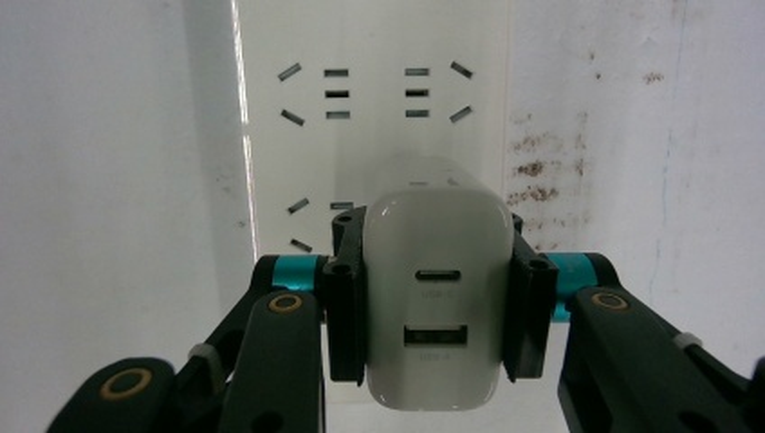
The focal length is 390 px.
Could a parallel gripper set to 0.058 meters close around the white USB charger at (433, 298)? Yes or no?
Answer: Yes
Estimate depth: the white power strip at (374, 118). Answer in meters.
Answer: 0.125 meters
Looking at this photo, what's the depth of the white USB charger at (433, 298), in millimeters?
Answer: 82 millimeters
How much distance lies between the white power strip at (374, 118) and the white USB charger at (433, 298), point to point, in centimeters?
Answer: 6.6 centimeters
